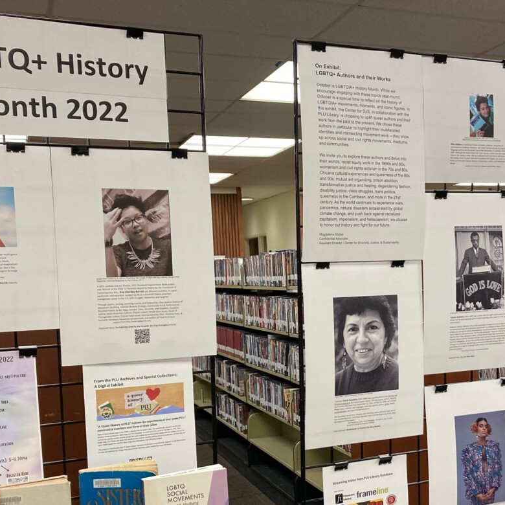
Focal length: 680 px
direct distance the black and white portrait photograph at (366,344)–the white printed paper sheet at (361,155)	0.38m
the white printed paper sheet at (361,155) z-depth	1.37m
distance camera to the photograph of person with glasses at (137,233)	1.28m
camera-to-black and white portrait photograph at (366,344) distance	1.39m
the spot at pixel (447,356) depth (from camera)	1.45m
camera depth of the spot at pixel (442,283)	1.43m
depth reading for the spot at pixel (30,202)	1.23m
